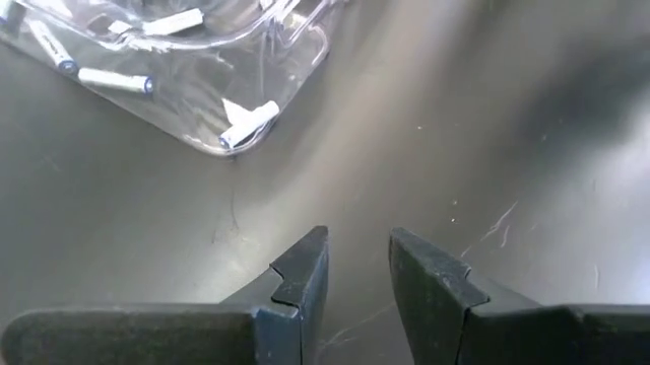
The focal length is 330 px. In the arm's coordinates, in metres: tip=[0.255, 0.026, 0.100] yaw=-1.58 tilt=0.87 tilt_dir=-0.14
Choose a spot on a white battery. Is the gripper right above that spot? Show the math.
White battery: pixel (129, 82)
Going straight down, the gripper lands at: (321, 298)
Error right in the image ≈ -0.133 m
Error up in the image ≈ 0.131 m
Image right, in the arm's axes = (cos(yaw), sin(yaw)) = (cos(-1.58), sin(-1.58)) = (-0.009, -1.000)
Image up, in the arm's axes = (-sin(yaw), cos(yaw)) = (1.000, -0.009)
Move = error right × image right + error up × image up = -0.133 × (-0.009, -1.000) + 0.131 × (1.000, -0.009) = (0.132, 0.132) m
Target = tip + move = (0.255, 0.026) + (0.132, 0.132) = (0.387, 0.158) m
Length of the move = √(0.132² + 0.132²) = 0.187 m
Lined up (within 0.02 m)? 0.187 ≥ 0.02, so no
